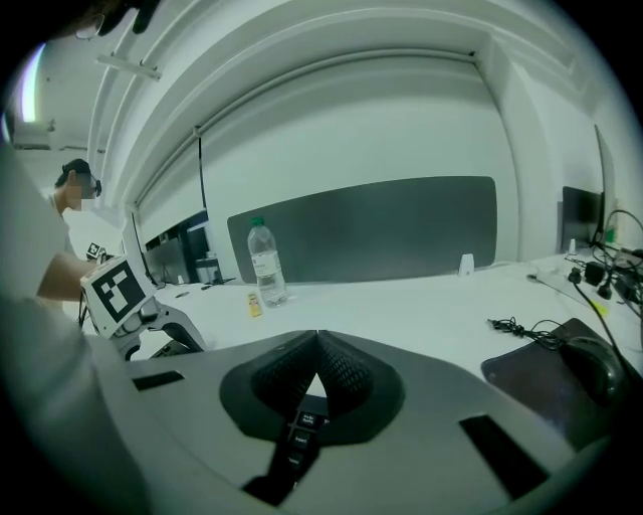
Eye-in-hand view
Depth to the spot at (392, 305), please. 11.0 inches
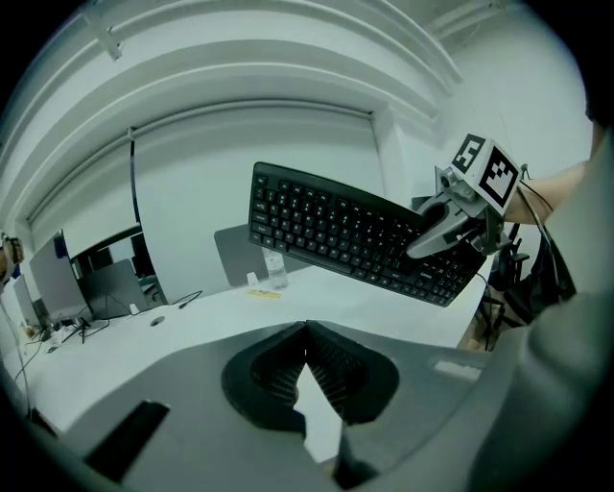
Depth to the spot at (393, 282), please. 8.8 inches
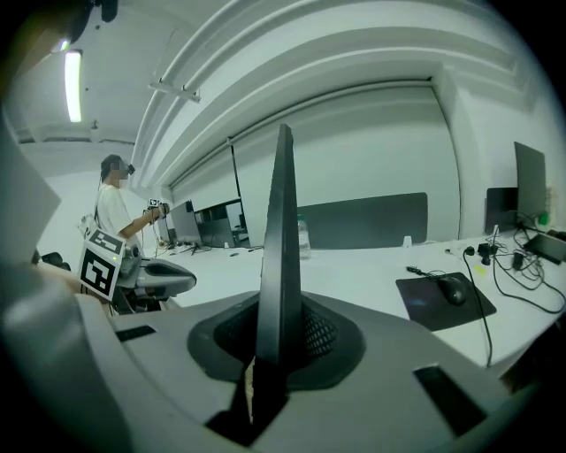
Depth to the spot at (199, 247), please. 49.4 inches
